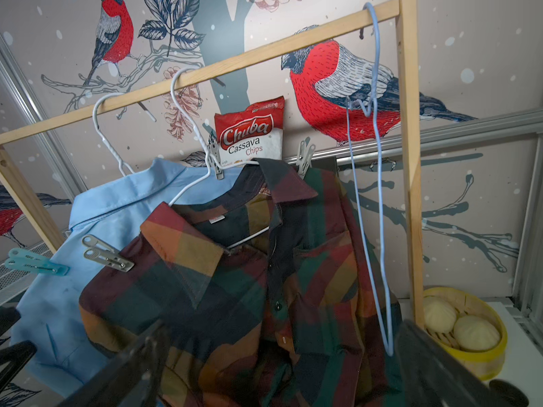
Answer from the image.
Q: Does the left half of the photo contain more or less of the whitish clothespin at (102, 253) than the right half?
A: more
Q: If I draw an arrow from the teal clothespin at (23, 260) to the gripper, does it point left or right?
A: right
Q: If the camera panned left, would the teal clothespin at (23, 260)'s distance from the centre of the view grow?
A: no
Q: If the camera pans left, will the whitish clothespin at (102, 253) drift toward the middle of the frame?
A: yes
